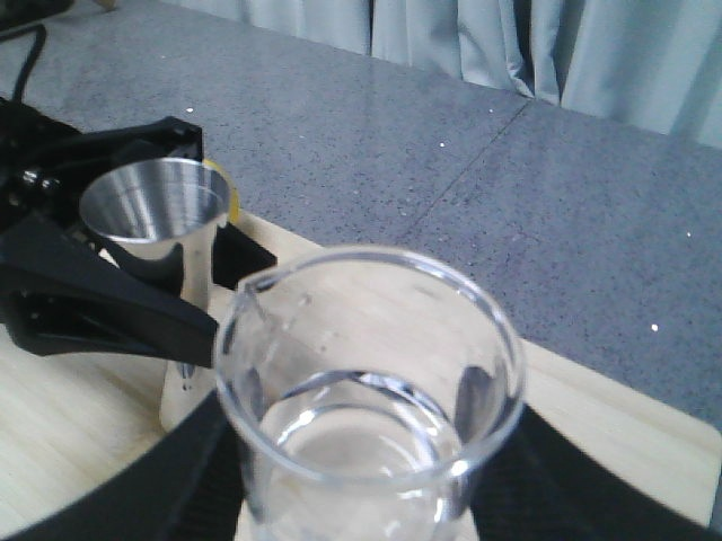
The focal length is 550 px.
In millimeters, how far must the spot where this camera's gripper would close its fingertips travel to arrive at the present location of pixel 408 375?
11

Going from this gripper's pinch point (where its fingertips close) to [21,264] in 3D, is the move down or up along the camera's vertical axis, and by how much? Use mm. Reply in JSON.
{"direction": "up", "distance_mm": 30}

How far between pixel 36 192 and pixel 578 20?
1.591 feet

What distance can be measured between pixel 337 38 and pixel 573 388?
52.6 centimetres

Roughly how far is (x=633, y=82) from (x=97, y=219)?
20.10 inches

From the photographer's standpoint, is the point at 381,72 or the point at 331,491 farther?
the point at 381,72

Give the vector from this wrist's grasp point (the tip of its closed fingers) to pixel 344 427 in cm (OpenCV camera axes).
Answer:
(-0.5, 0.6, 0.8)

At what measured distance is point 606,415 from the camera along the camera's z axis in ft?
0.905

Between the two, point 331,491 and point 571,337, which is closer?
point 331,491

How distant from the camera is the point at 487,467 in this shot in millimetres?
95

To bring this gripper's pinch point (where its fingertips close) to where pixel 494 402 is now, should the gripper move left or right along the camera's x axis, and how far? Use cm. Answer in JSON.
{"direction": "right", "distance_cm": 2.2}

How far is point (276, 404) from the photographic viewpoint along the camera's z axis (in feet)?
0.405

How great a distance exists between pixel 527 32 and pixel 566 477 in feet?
1.773

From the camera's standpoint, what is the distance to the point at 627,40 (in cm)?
50.3

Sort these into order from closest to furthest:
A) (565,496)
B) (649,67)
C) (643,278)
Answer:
1. (565,496)
2. (643,278)
3. (649,67)

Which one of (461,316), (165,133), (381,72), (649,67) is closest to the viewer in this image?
(461,316)

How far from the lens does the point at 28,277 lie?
0.164m

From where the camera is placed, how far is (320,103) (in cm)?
56.1

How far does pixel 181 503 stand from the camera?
0.069 metres

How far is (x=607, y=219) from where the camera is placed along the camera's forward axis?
42.6 centimetres

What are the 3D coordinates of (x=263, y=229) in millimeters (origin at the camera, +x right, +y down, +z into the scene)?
(-71, -20, 381)

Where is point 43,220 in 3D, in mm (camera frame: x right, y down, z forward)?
(-101, -12, 174)

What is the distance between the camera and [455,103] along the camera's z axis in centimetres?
56.6

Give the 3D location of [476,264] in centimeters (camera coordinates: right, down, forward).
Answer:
(7.7, 0.4, 38.5)

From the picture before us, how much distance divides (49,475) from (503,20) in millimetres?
510

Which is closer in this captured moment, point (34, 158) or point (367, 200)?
point (34, 158)

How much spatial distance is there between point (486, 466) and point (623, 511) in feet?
0.097
